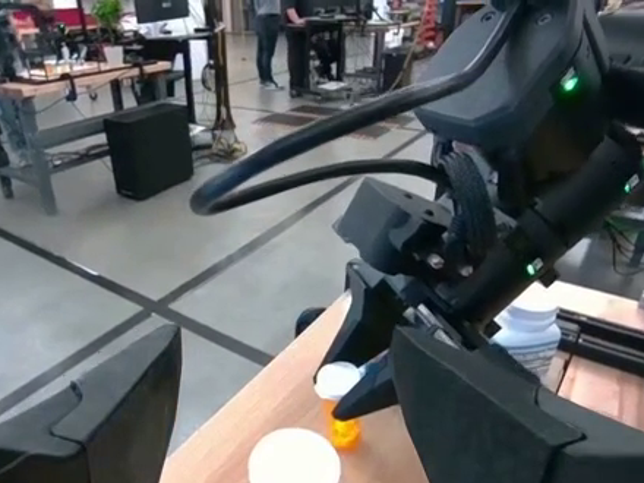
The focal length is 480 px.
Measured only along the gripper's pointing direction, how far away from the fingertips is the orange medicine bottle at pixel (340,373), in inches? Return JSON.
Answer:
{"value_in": 6.4}
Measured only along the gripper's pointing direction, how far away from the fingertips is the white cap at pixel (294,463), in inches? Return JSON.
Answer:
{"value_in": 3.5}
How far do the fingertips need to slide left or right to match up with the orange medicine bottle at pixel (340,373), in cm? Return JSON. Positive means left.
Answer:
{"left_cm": -4.4}
